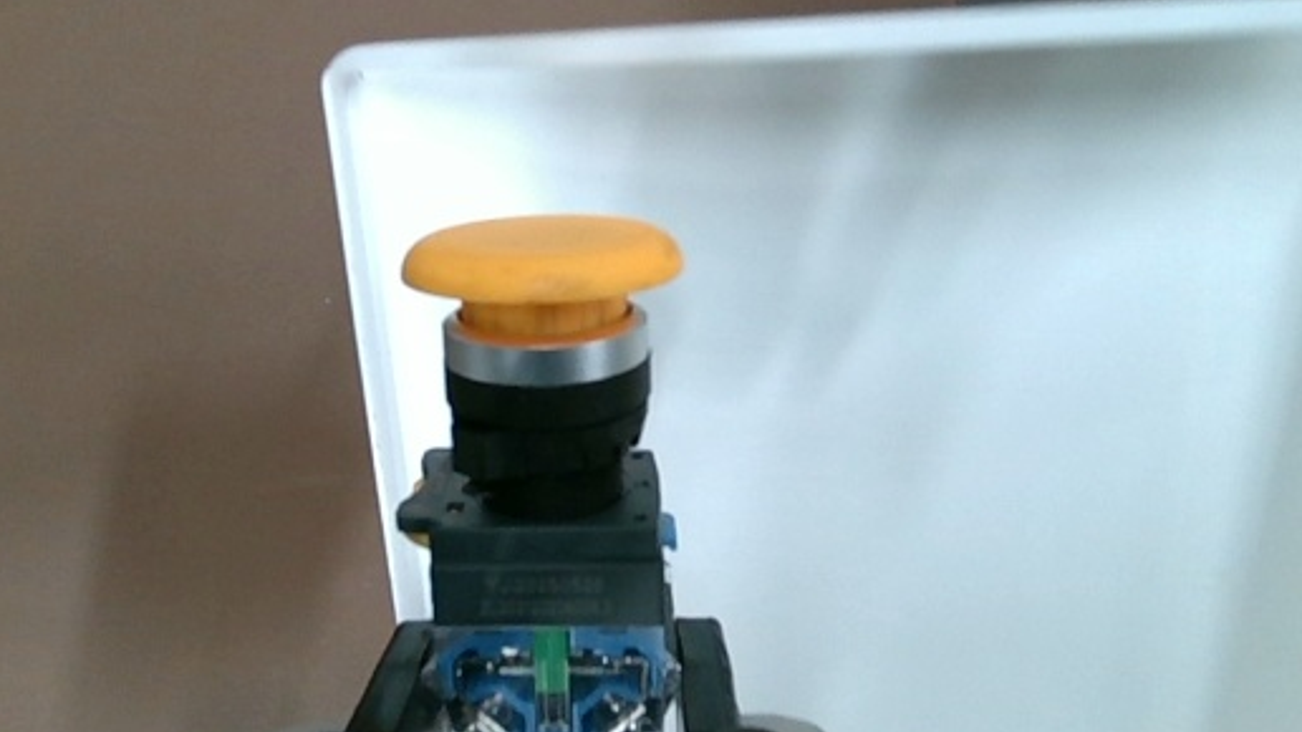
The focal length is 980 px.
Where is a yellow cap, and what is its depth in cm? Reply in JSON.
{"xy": [551, 273], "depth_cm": 13.1}
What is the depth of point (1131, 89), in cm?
22.8
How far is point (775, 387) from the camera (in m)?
0.277
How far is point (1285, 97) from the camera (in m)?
0.230
